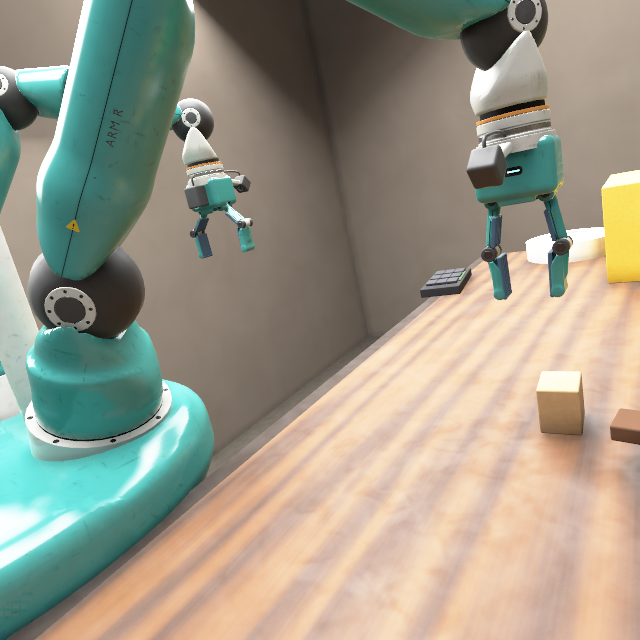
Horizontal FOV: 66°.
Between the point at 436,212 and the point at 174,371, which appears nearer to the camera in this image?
the point at 174,371

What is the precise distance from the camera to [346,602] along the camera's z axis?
0.343 metres

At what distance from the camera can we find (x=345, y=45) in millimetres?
2989

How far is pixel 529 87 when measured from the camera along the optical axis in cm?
41.2

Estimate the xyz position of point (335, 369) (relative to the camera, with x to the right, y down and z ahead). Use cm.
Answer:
(9.8, 31.2, 307.3)

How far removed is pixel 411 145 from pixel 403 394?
8.642 ft

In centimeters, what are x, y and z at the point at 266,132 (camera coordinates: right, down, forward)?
(-29.7, -104.1, 270.7)

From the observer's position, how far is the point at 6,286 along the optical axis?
59.9cm

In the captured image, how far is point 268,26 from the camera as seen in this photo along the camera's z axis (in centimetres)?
275.4

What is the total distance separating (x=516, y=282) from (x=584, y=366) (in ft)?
1.624

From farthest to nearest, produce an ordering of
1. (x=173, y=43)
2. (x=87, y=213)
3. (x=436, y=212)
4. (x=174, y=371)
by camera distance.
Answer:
(x=436, y=212), (x=174, y=371), (x=87, y=213), (x=173, y=43)

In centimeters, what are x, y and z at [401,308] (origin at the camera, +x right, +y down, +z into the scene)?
(56.3, -7.9, 336.7)

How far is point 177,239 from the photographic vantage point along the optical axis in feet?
7.132

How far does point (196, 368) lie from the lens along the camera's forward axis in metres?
2.237

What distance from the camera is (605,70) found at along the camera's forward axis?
7.738 ft

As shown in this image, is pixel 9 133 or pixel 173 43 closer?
pixel 173 43

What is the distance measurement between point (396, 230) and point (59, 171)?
2.916 meters

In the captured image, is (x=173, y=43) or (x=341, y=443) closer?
(x=173, y=43)

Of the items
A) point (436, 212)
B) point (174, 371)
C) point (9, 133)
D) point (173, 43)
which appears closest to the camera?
point (173, 43)

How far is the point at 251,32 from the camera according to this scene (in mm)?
2633

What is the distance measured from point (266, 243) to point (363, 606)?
2.438m

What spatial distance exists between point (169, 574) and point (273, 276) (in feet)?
7.713

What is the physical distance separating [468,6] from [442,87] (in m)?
2.673
